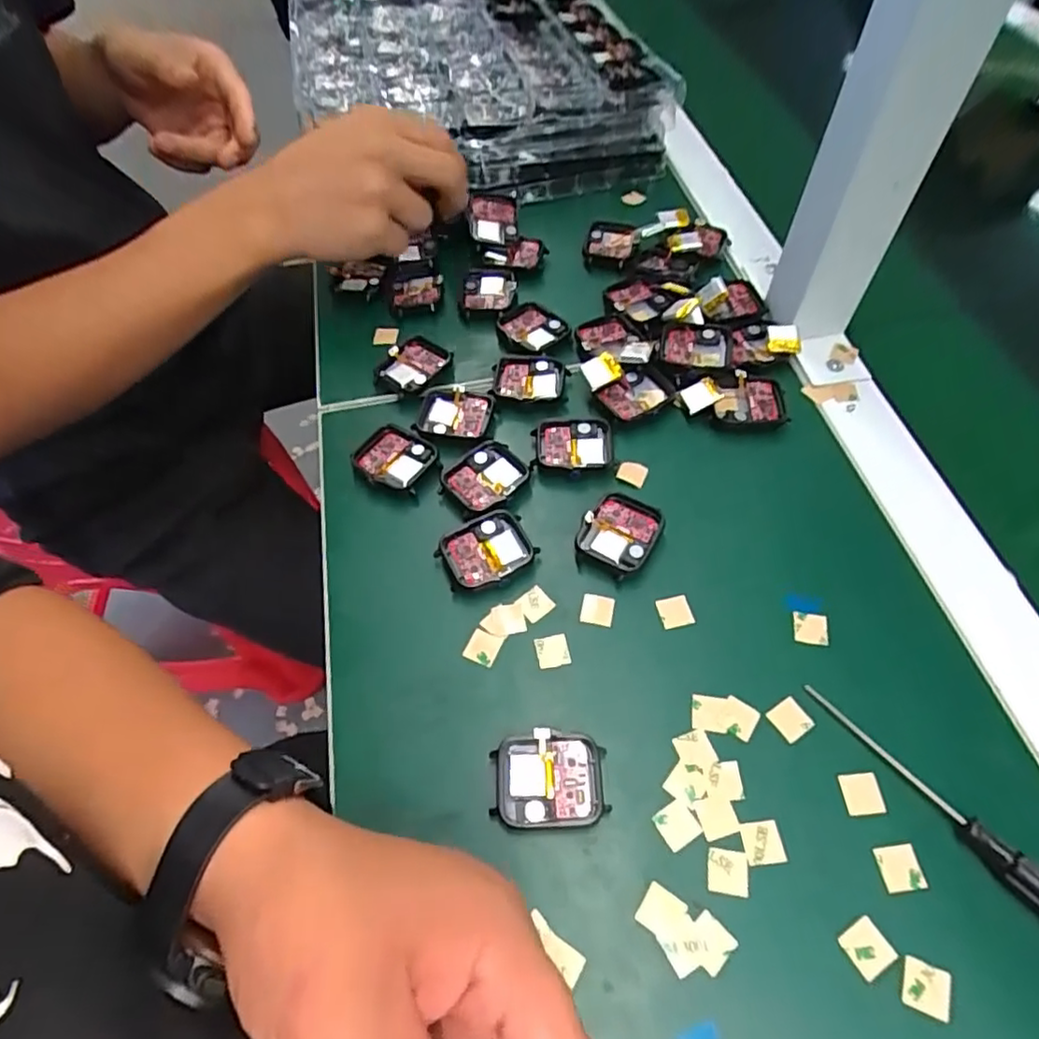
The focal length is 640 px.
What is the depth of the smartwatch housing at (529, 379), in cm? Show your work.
Endpoints: (493, 379), (564, 379)
Physical size: about 4.4 cm
Size in the image = 564 - 493 = 71 px
Depth = focal length * physical size / size in the image = 640 * 4.4 / 71 = 39.7 cm
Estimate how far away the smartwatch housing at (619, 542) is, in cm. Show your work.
Endpoints: (631, 497), (606, 570)
Physical size: about 4.1 cm
Size in the image = sqrt((631 - 606)^2 + (570 - 497)^2) = 77 px
Depth = focal length * physical size / size in the image = 640 * 4.1 / 77 = 34.1 cm
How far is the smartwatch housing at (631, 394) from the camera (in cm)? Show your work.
Endpoints: (607, 415), (659, 375)
Physical size: about 4.0 cm
Size in the image = sqrt((659 - 607)^2 + (415 - 375)^2) = 66 px
Depth = focal length * physical size / size in the image = 640 * 4.0 / 66 = 38.8 cm
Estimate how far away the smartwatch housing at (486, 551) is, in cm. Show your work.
Endpoints: (446, 573), (524, 531)
Physical size: about 4.6 cm
Size in the image = sqrt((524 - 446)^2 + (573 - 531)^2) = 89 px
Depth = focal length * physical size / size in the image = 640 * 4.6 / 89 = 33.1 cm
